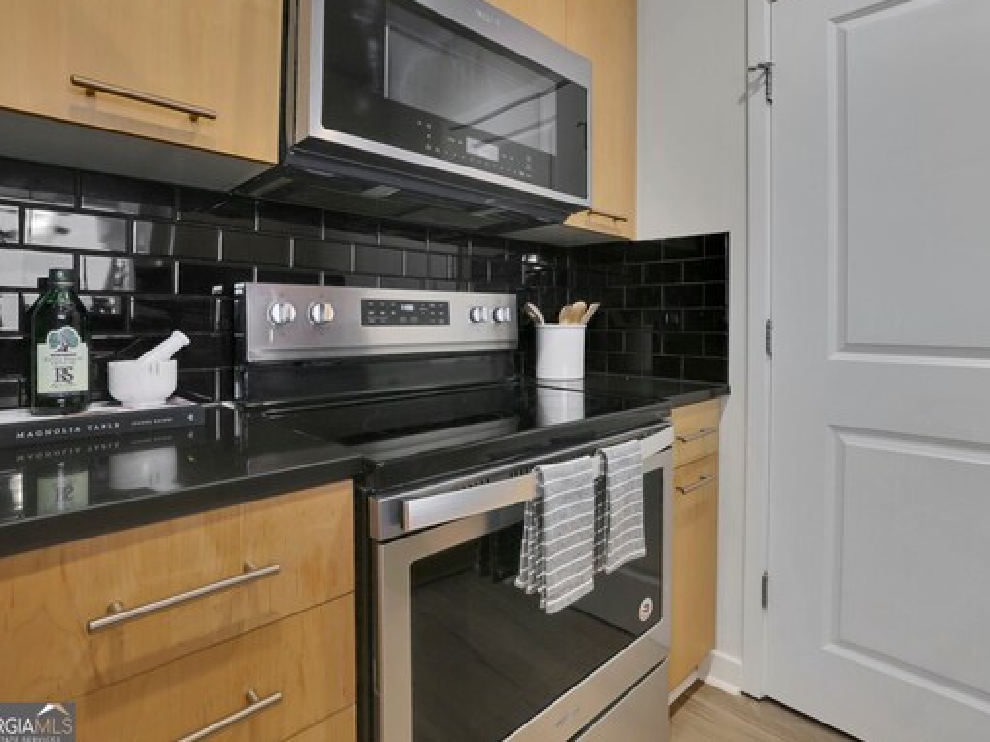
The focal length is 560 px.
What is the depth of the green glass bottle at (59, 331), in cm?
94.8
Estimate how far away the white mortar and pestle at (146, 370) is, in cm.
102.3
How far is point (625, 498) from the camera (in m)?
1.19
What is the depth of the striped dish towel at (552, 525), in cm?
102.9
